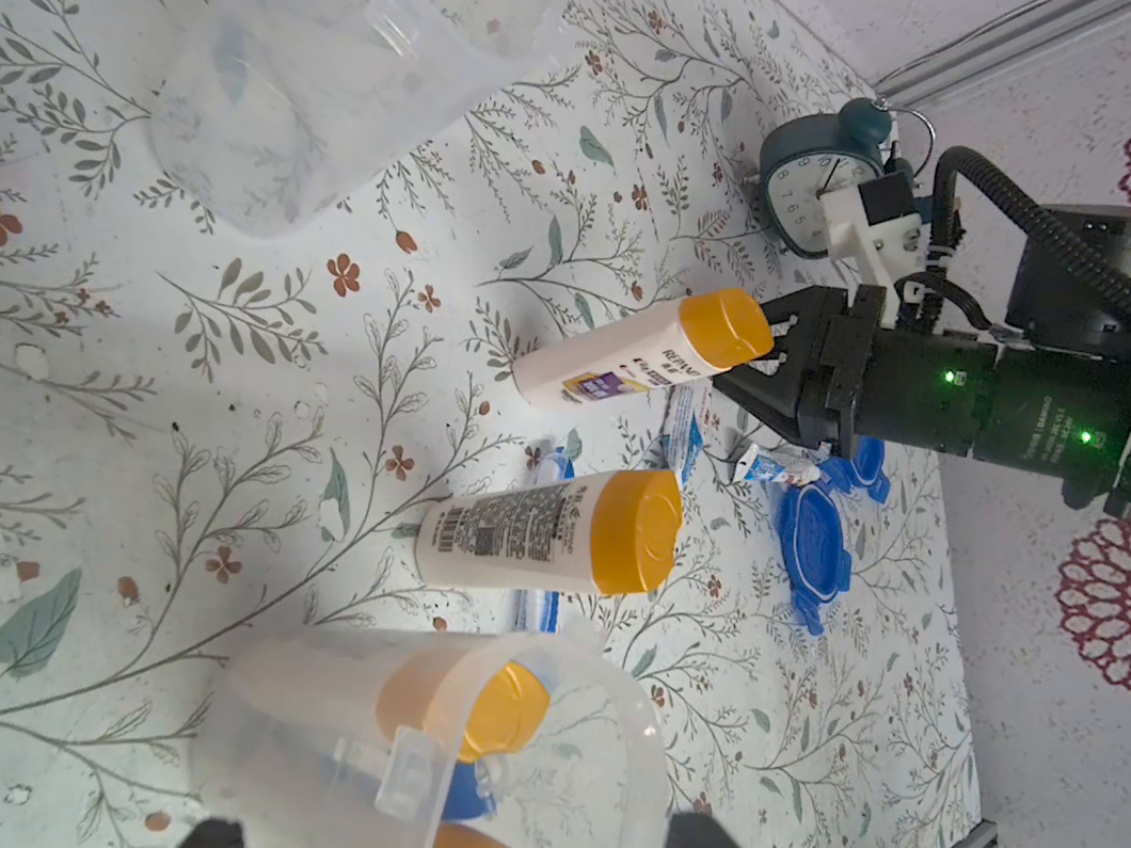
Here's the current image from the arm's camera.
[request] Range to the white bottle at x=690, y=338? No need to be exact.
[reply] 28 centimeters
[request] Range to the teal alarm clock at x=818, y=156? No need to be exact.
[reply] 49 centimeters
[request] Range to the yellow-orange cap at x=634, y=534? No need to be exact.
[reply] 22 centimeters
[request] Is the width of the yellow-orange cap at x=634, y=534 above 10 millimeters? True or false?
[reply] True
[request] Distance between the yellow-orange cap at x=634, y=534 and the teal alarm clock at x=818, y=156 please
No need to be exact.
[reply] 39 centimeters
